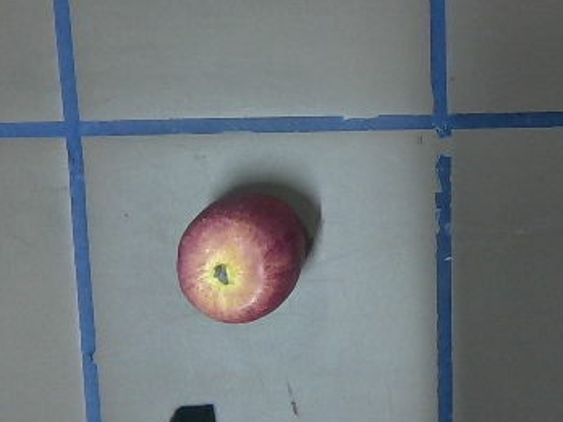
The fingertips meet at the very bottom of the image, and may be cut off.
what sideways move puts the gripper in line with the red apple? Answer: 0.096 meters left.
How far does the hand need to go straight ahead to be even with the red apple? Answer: 0.270 meters.
